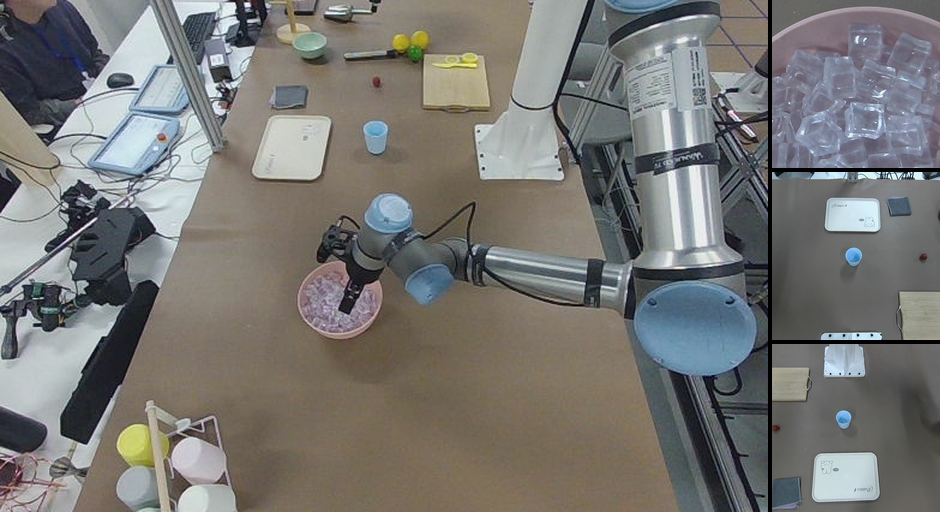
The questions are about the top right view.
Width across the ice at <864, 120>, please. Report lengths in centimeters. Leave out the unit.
2.7
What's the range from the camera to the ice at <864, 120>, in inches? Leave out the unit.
8.9
